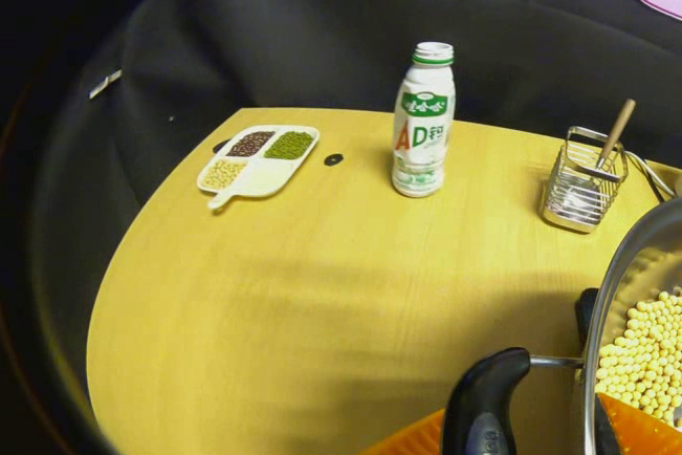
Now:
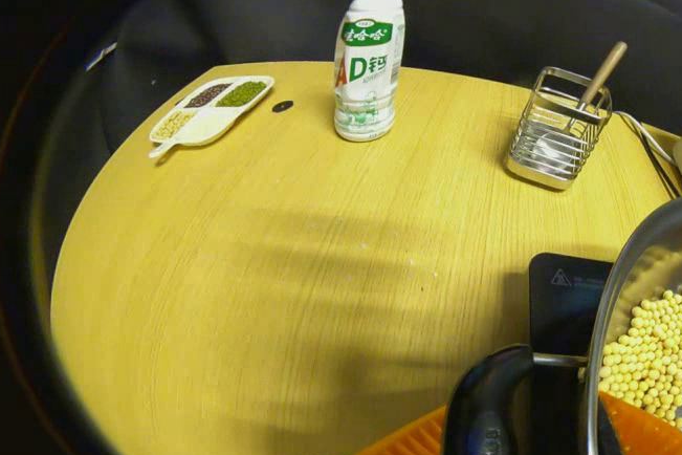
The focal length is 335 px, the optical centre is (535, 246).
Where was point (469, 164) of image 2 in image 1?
[512, 214]
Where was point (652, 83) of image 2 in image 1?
[654, 123]
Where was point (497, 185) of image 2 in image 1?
[537, 232]
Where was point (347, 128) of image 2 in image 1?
[407, 186]
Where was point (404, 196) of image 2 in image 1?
[467, 245]
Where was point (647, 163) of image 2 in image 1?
[652, 196]
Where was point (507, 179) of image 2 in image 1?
[545, 227]
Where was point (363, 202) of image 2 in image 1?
[434, 252]
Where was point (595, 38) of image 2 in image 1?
[601, 81]
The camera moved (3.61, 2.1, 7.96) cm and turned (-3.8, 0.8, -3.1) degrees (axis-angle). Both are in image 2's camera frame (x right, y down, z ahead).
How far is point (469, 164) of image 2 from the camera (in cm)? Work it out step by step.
In image 1: (512, 214)
Lens distortion: too large to triangulate
Depth by eye ~ 32.4 cm
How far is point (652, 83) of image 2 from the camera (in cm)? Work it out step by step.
In image 1: (654, 123)
Lens distortion: too large to triangulate
Depth by eye ~ 54.1 cm
